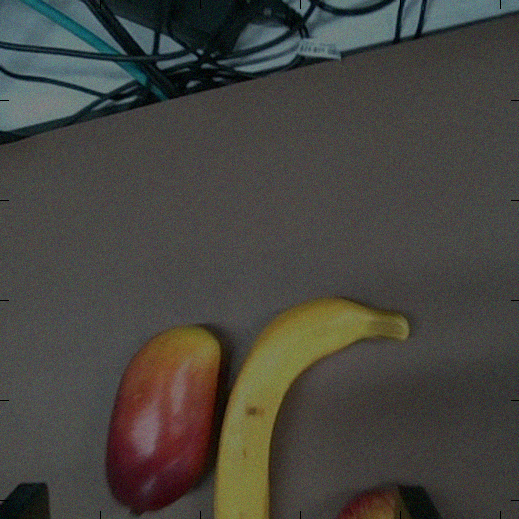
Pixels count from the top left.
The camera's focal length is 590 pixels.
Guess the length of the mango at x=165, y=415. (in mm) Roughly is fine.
114

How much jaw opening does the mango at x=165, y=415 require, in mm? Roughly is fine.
63

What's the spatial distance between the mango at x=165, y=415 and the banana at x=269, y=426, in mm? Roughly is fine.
64

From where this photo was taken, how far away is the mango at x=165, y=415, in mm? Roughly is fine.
350

